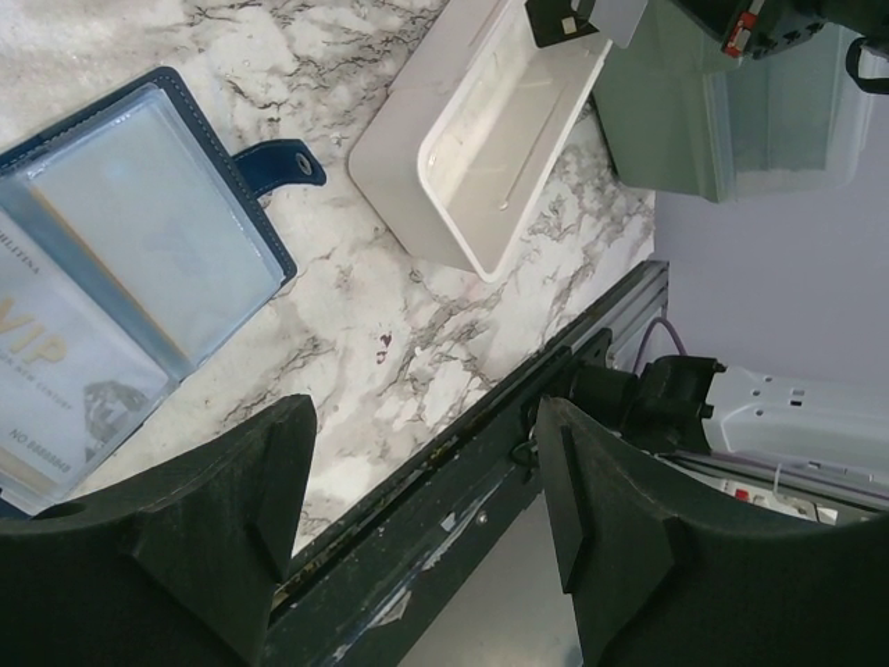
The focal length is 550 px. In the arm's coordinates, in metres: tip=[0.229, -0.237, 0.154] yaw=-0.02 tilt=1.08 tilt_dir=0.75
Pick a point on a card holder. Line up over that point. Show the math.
Card holder: pixel (140, 246)
Going straight down, the gripper lands at: (180, 346)
Gap right in the image ≈ -0.013 m
Gap up in the image ≈ 0.041 m
Image right, in the arm's axes = (cos(yaw), sin(yaw)) = (cos(-0.02), sin(-0.02)) = (1.000, -0.020)
Image up, in the arm's axes = (-sin(yaw), cos(yaw)) = (0.020, 1.000)
Move = gap right × image right + gap up × image up = -0.013 × (1.000, -0.020) + 0.041 × (0.020, 1.000) = (-0.012, 0.041) m
Goal = tip + move = (0.229, -0.237) + (-0.012, 0.041) = (0.217, -0.196) m
Length of the move = √((-0.012)² + 0.041²) = 0.043 m
Lined up before moving (within 0.02 m)? 0.043 ≥ 0.02, so no
